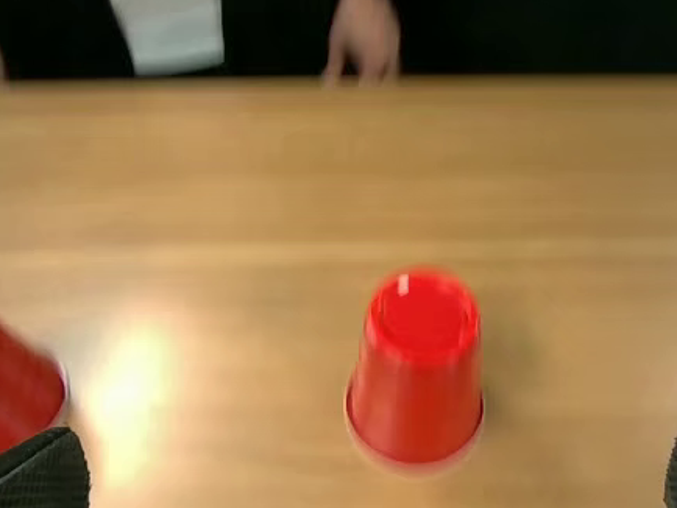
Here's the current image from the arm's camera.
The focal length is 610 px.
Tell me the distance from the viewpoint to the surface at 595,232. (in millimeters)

506 mm

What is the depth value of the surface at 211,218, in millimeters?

539 mm

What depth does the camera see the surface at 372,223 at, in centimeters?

52.6 cm

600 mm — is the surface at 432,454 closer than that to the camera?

Yes

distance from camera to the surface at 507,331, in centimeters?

45.3 cm

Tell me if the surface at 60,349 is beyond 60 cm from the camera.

No

